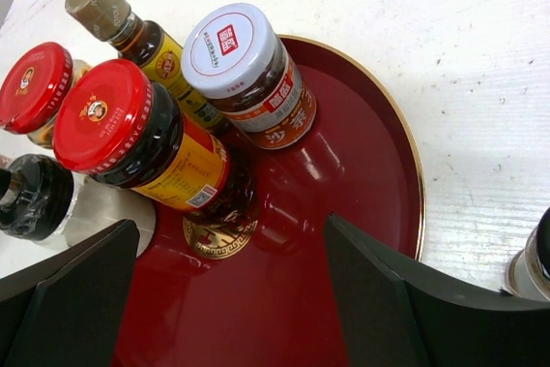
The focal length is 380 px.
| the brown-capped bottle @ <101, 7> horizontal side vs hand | left |
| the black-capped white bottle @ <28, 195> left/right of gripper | left |
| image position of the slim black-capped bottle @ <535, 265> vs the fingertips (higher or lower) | lower |
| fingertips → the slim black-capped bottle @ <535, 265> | 11 cm |
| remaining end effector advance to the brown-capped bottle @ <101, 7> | 13 cm |
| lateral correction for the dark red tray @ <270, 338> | right |
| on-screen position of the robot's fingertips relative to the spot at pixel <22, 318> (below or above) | above |
